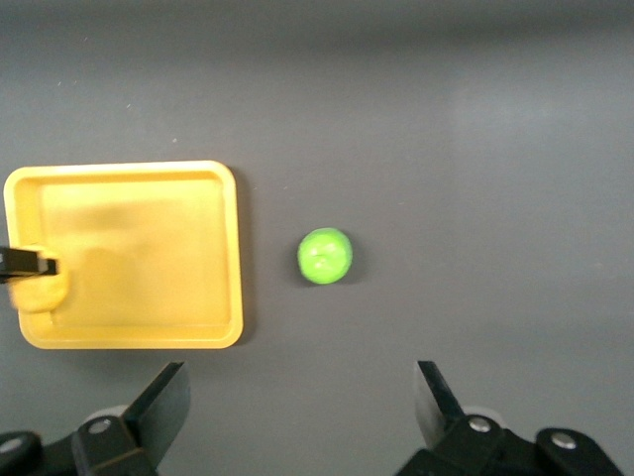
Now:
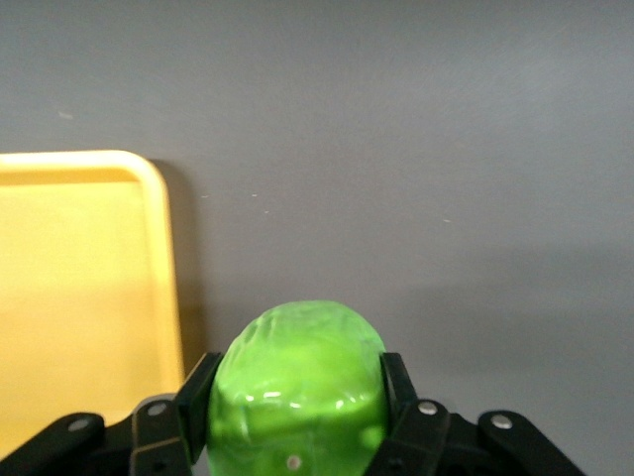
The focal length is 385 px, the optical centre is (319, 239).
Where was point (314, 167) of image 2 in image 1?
[321, 171]
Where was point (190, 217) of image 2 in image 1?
[247, 200]
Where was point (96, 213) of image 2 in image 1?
[191, 198]
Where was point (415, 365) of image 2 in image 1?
[382, 293]
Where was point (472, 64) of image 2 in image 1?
[415, 111]
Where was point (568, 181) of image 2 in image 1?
[475, 180]
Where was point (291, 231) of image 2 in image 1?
[307, 209]
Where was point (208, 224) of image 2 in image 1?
[257, 205]
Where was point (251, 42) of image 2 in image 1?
[284, 98]
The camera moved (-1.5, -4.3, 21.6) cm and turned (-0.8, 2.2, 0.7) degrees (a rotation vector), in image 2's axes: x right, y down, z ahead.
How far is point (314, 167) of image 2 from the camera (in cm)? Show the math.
In image 1: (321, 171)
Lens distortion: small
With the camera's turn undone = (321, 171) rotated by (0.8, -2.2, -0.7) degrees = (305, 165)
Parallax in x = 305 - 314 = -9 px, too small to triangulate
Depth ≈ 31.9 cm
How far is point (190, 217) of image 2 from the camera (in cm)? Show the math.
In image 1: (247, 200)
Lens distortion: small
With the camera's turn undone = (247, 200) rotated by (0.8, -2.2, -0.7) degrees = (231, 195)
Parallax in x = 231 - 190 = 41 px
Pixels from centre = 231 - 319 = -88 px
Depth = (focal length * move right - pixels from centre * move ahead) / parallax = (385 * (-1.5) - (-88) * 21.6) / 41 = (-577.5 - (-1900.8)) / 41 = 1323.3 / 41 = 32.3 cm
